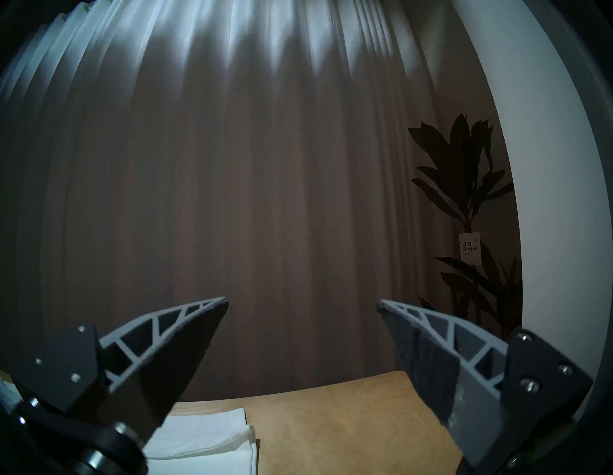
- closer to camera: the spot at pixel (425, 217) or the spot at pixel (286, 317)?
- the spot at pixel (286, 317)
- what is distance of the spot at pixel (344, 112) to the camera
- 108.6 cm
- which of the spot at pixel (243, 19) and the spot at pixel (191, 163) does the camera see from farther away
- the spot at pixel (243, 19)
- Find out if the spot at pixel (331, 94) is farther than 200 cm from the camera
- no
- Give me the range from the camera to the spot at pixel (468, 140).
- 80.9 cm
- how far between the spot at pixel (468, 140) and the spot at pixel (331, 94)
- 65.2 cm
